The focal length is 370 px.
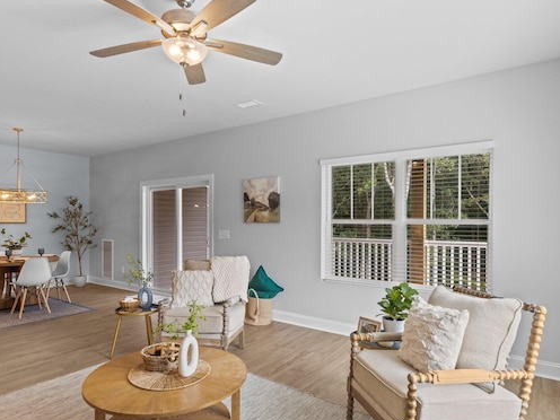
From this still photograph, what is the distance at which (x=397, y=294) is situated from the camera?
9.52ft

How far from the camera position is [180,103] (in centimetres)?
432

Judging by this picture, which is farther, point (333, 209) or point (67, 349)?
point (333, 209)

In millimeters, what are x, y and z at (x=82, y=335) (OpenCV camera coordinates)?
(-2261, 1443, 4131)

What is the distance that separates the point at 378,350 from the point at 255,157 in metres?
3.30

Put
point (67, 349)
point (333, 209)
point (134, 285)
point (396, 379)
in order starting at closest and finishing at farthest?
1. point (396, 379)
2. point (67, 349)
3. point (333, 209)
4. point (134, 285)

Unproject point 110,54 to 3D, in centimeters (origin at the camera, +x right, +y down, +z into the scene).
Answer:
(-106, -97, 226)

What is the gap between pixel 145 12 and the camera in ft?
6.24

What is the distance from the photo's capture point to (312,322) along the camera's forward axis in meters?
4.52

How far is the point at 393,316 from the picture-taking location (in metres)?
2.90

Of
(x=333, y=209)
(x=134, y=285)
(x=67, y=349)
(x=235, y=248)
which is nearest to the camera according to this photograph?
(x=67, y=349)

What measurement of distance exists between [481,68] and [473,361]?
2.59m

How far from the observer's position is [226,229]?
542cm

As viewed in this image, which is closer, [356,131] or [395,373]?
[395,373]

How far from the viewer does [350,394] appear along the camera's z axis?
233 cm

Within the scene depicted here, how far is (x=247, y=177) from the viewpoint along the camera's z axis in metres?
5.16

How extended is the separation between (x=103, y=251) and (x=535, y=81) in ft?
24.0

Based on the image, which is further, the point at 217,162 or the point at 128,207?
the point at 128,207

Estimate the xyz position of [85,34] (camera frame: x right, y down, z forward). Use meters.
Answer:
(-1.44, -1.30, 2.68)

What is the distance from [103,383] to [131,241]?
5209 mm

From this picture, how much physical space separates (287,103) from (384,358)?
3013 millimetres

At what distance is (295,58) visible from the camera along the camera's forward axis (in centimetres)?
313

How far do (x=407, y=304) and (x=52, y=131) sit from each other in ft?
18.1
